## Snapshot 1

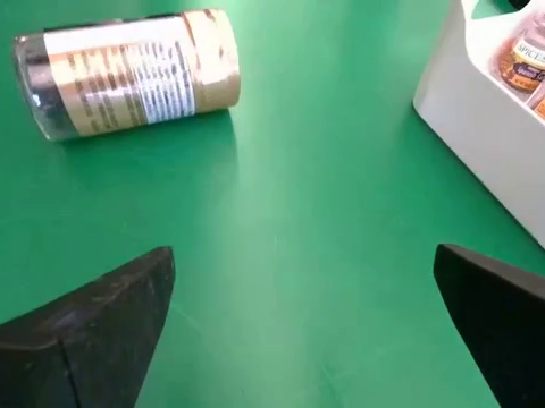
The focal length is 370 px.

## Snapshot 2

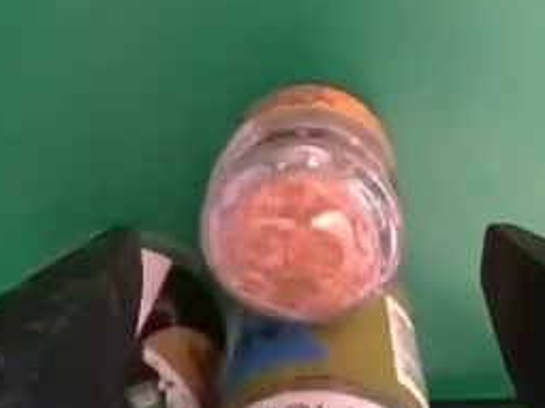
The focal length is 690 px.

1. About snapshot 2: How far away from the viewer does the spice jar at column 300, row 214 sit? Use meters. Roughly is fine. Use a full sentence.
The depth at the spice jar at column 300, row 214 is 0.13 m.
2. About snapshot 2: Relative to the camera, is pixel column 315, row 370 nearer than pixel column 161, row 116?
Yep.
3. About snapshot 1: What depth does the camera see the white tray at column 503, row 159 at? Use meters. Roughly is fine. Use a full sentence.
The white tray at column 503, row 159 appears at a camera distance of 0.21 m.
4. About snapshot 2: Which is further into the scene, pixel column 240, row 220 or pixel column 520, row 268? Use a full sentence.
Depth comparison of pixel column 240, row 220 and pixel column 520, row 268: the farther is pixel column 240, row 220.
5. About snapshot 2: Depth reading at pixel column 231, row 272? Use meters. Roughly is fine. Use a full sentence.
By my estimate, pixel column 231, row 272 is 0.13 m from the camera.
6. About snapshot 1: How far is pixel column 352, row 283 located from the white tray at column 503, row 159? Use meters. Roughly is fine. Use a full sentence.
distance from pixel column 352, row 283 to the white tray at column 503, row 159 is roughly 0.11 m
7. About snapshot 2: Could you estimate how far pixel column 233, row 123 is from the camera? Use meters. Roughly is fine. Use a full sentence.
The depth of pixel column 233, row 123 is 0.18 m.
